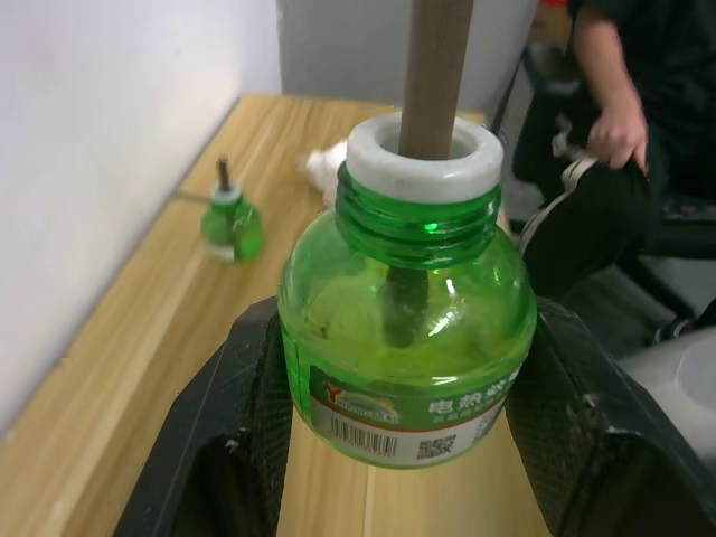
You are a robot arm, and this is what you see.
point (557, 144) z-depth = 866 millimeters
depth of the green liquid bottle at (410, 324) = 64 millimeters
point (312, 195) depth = 391 millimeters
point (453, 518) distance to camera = 211 millimeters
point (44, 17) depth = 233 millimeters
